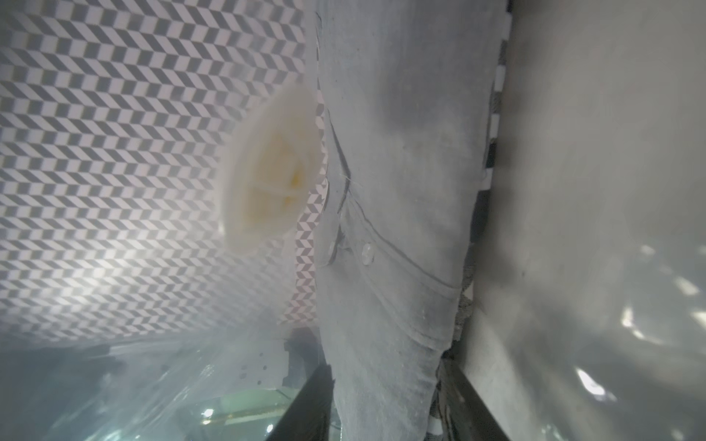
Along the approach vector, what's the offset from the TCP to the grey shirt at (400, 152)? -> 4.3 cm
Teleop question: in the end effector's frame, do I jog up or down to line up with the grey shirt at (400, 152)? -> up
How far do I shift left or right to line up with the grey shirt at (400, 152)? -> right 1.4 cm
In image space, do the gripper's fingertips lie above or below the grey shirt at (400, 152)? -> below
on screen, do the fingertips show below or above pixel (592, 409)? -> above
